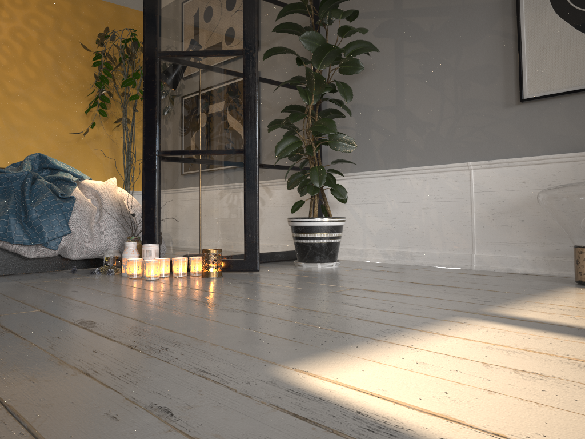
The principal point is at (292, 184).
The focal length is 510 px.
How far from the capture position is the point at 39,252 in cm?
275

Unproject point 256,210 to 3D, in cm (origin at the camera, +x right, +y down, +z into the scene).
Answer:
(-19, 14, 273)

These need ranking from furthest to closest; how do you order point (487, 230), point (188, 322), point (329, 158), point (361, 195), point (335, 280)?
point (329, 158) > point (361, 195) > point (487, 230) > point (335, 280) > point (188, 322)

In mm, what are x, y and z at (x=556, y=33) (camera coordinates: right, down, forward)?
(1320, -756, 2524)

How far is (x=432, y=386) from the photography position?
91 centimetres

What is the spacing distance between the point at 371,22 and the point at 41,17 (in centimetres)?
343

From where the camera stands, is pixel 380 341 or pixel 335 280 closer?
pixel 380 341

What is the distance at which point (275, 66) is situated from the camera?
11.4 ft

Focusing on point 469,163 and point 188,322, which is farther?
point 469,163

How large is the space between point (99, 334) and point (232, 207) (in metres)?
1.45

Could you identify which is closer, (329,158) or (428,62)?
(428,62)

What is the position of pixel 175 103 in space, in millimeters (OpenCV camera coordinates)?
(-648, -450, 2805)

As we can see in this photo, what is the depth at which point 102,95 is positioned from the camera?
4877 millimetres

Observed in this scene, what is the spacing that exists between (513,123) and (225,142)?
1547 millimetres

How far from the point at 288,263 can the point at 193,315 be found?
172 centimetres

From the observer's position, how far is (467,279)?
7.76 ft

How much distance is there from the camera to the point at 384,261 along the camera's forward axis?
325 centimetres

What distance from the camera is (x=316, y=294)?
6.49 feet

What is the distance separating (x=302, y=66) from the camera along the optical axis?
3.65 m

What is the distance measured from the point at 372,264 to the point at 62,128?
140 inches

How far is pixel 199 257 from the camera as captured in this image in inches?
105

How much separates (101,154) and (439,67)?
3.70 metres

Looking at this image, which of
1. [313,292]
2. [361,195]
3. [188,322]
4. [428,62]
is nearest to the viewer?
[188,322]
